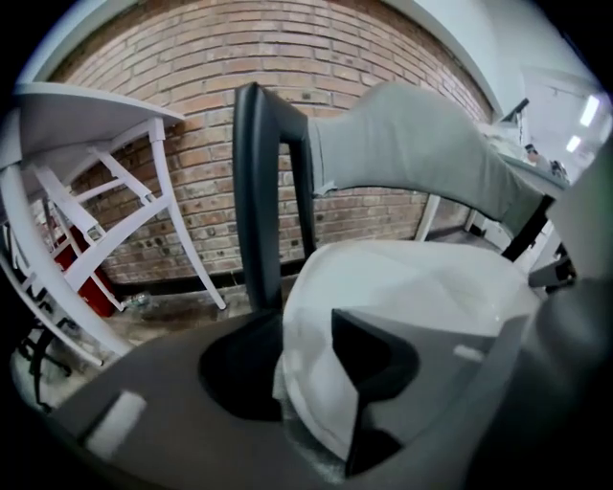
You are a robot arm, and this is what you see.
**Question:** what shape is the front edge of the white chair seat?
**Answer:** It's rounded, with a smooth curved edge.

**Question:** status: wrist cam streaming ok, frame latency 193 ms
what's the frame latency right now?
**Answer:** Frame latency is 193 ms.

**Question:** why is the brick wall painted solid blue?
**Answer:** It isn't blue, the bricks are reddish-brown and tan with pale mortar.

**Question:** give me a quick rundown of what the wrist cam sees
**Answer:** It's a fisheye view of an indoor space with a brick wall behind a chair that has a white seat and a grey backrest. A white table or stand with slanted legs is on the left, and a brighter area with ceiling lights is at the upper right. Dark gripper parts fill some of the foreground.

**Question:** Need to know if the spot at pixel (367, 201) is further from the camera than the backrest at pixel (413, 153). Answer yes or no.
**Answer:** Yes.

